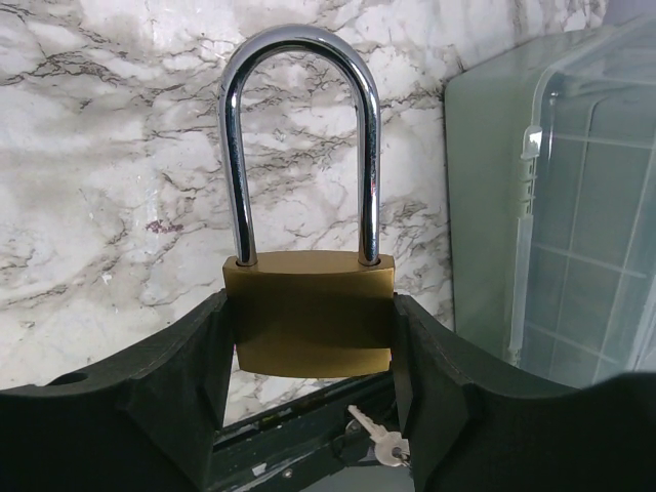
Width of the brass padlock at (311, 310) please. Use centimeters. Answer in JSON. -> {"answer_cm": 4.8}
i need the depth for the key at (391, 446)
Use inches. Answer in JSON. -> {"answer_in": 8.5}
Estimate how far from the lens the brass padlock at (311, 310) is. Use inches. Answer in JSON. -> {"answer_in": 5.3}
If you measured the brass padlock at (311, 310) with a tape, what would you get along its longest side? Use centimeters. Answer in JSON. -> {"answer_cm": 11.3}
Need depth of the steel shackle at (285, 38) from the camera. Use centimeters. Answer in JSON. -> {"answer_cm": 10.9}
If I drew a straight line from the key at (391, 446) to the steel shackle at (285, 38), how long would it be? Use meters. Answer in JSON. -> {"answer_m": 0.200}
